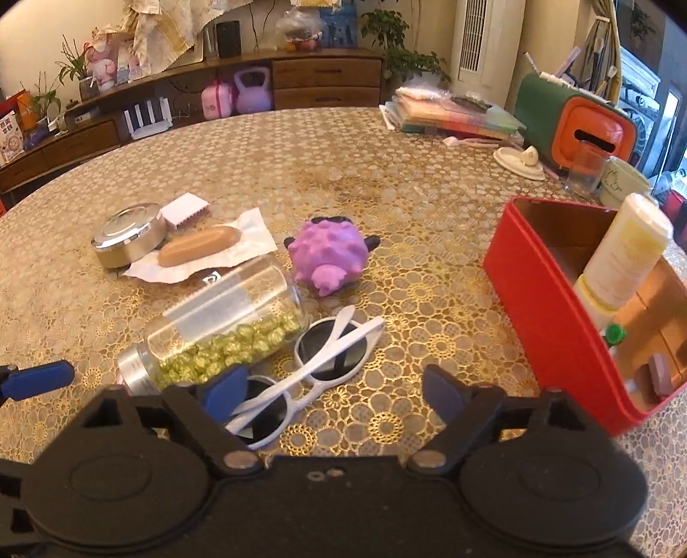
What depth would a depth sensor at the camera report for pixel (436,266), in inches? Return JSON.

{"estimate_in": 9.6}

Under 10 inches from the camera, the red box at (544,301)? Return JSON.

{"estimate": true}

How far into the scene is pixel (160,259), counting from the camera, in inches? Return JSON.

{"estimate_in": 8.9}

